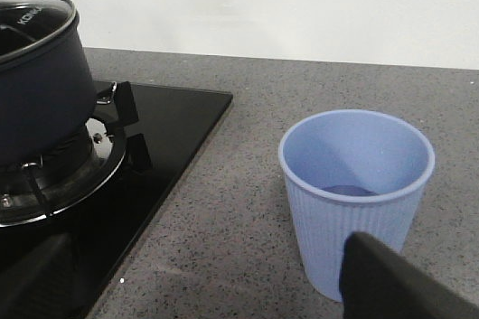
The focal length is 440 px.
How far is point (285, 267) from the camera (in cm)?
32.1
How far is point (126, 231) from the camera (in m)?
0.36
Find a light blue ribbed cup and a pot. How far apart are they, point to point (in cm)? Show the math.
Light blue ribbed cup: at (367, 154), depth: about 29.3 cm
Pot: at (7, 90), depth: about 31.5 cm
Difference across the image: about 25.1 cm
Depth difference = 31.5 - 29.3 = 2.2 cm
Distance = sqrt(difference across the image^2 + depth difference^2) = sqrt(25.1^2 + 2.2^2) = 25.2 cm
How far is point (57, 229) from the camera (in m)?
0.37
